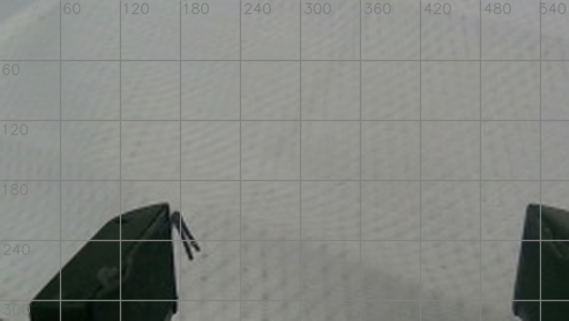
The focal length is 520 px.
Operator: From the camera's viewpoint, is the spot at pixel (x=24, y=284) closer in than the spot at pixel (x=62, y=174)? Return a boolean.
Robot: true
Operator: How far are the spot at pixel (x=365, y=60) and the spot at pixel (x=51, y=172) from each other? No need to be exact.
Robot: 0.15m
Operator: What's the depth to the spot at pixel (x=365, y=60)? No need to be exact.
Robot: 0.25m
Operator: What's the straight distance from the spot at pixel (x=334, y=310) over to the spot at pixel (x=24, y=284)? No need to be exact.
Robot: 0.12m
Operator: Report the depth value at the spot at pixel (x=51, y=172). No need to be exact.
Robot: 0.23m
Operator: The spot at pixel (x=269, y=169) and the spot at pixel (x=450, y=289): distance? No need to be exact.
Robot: 0.09m
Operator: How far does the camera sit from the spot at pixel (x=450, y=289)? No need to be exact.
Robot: 0.17m
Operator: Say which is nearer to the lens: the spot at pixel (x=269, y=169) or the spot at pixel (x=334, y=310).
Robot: the spot at pixel (x=334, y=310)
